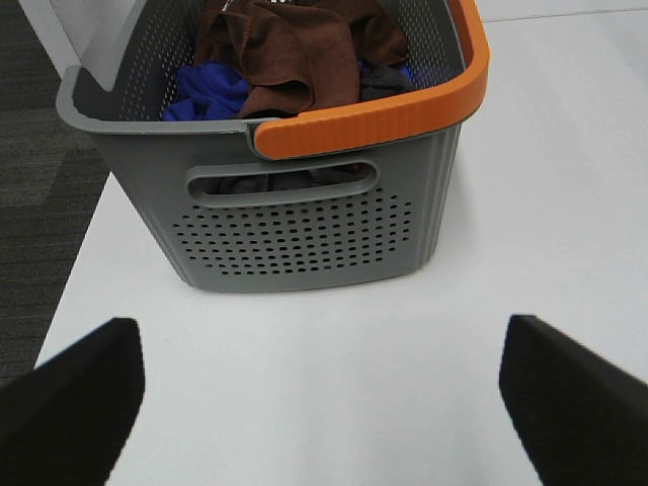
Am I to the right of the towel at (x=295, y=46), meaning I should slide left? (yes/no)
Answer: Yes
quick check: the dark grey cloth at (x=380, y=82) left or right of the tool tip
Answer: Right, as far as I can tell.
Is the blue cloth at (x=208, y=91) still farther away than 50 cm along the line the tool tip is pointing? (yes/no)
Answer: No
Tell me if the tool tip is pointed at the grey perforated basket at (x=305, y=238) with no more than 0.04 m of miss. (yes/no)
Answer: No
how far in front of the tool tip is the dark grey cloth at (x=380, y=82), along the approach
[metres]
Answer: Something like 0.408 m.
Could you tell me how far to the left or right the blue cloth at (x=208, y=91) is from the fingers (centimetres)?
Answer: I'd say 10.3 cm left.
